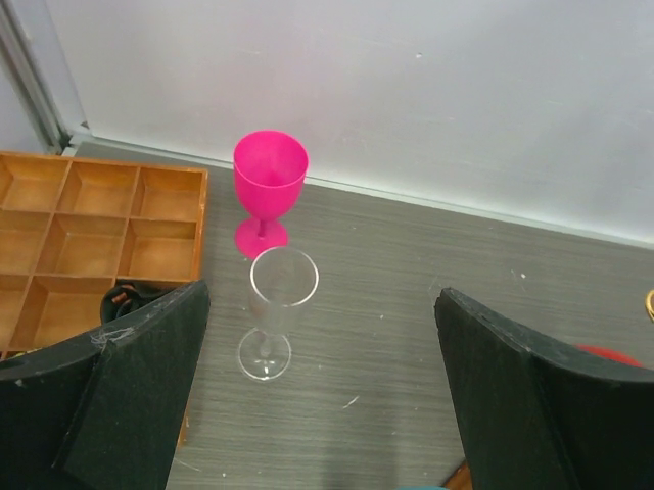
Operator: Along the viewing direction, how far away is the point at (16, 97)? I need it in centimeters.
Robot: 52.9 cm from the camera.
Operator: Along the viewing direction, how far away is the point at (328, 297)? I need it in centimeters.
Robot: 54.8 cm from the camera.
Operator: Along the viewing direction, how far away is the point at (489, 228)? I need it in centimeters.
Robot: 67.9 cm from the camera.
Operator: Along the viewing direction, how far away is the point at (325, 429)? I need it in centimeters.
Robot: 45.9 cm from the camera.
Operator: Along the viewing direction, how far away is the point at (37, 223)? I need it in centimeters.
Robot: 48.8 cm from the camera.
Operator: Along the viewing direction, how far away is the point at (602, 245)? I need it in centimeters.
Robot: 71.7 cm from the camera.
